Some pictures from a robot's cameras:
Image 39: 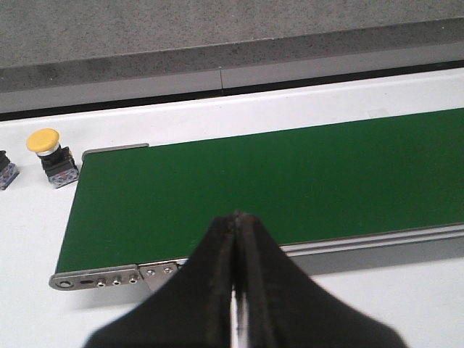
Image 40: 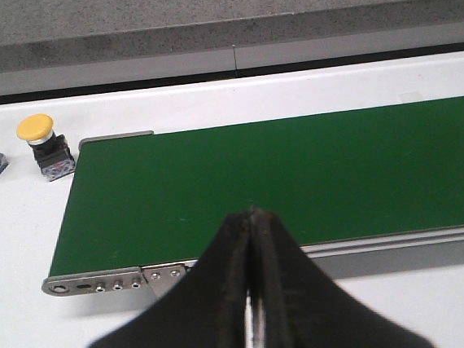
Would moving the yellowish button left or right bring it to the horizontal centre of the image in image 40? right
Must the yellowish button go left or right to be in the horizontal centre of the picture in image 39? right
